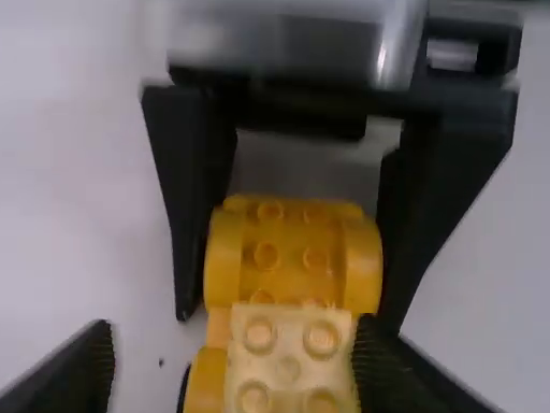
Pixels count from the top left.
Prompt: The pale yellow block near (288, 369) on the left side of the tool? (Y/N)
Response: N

